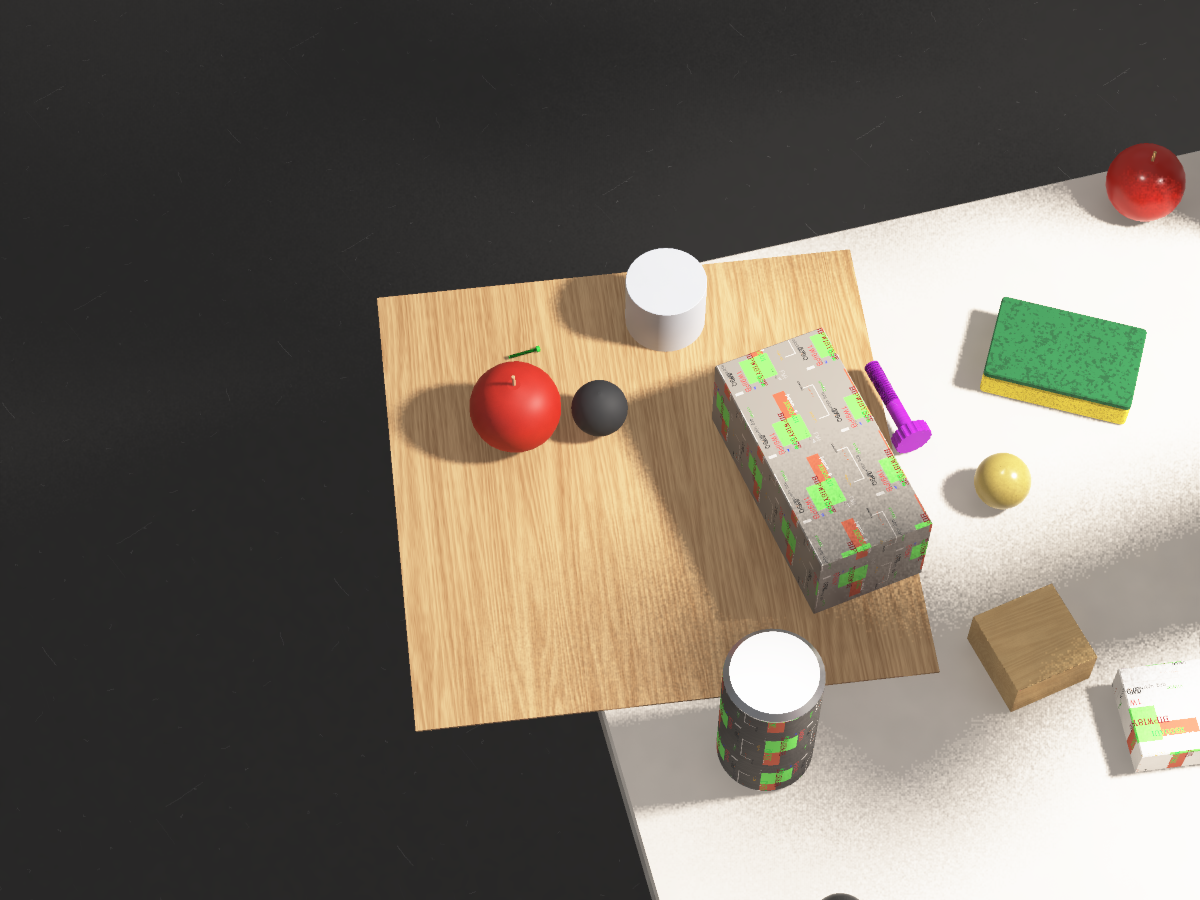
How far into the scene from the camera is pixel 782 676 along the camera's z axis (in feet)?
5.021

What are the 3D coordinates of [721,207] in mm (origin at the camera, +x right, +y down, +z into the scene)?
(153, -305, 3007)

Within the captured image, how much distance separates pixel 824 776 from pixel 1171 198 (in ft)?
1.765

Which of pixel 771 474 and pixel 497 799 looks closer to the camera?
pixel 771 474

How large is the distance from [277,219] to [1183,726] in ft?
5.477

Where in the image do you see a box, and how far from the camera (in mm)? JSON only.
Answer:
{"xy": [820, 470], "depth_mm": 1661}

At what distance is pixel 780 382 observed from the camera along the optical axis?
5.569 feet

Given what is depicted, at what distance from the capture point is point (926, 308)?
1.820m

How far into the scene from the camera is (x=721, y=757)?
1617mm

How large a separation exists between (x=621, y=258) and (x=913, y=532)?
137.4cm

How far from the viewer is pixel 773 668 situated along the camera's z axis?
1.533 m

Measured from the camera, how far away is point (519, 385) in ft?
5.616

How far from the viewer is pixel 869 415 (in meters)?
1.683

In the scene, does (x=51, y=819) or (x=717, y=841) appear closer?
(x=717, y=841)

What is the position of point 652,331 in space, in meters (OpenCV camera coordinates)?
(0.039, -0.088, 1.778)

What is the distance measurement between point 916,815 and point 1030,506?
25.7cm

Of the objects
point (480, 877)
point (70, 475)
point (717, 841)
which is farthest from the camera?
point (70, 475)

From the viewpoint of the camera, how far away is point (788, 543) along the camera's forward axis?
5.526 ft
